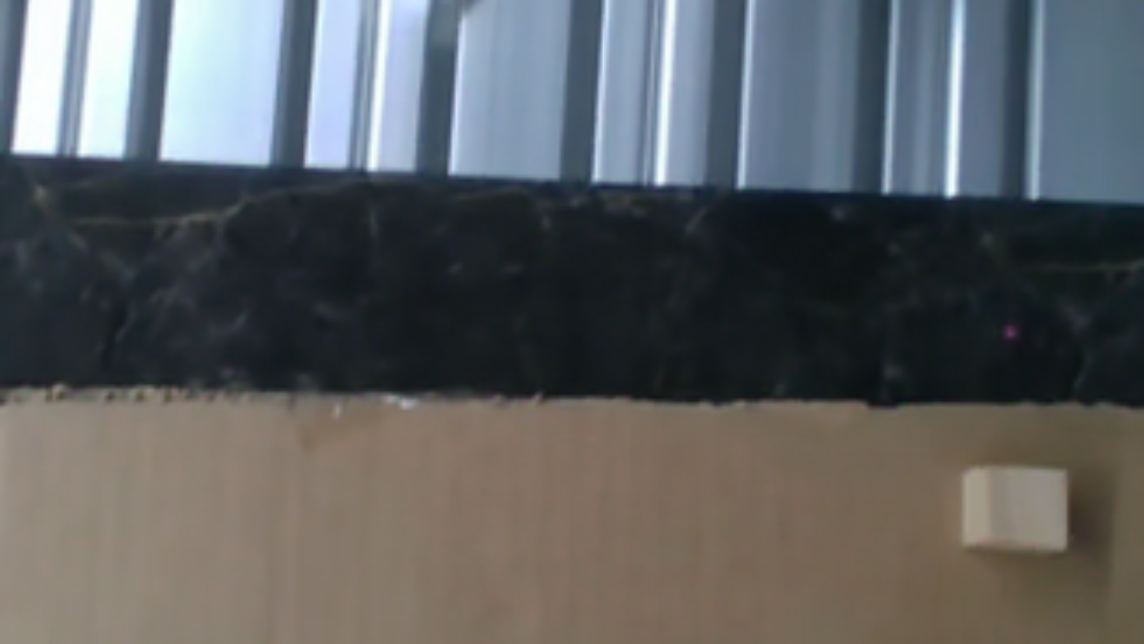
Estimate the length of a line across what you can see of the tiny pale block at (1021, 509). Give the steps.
Actual size ≈ 2.4 cm
Edges: (963, 509), (1065, 509)
Size in the image = 1065 − 963 = 102 px
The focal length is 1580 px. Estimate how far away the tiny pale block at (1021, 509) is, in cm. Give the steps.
Depth = focal length × actual size ÷ size in the image = 1580 × 2.4 ÷ 102 = 37.2 cm
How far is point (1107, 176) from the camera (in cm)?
43.3
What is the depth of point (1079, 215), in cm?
43.0
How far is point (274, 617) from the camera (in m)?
0.407
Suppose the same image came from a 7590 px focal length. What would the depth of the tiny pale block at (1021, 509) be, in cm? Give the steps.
Depth = focal length × actual size ÷ size in the image = 7590 × 2.4 ÷ 102 = 178.6 cm
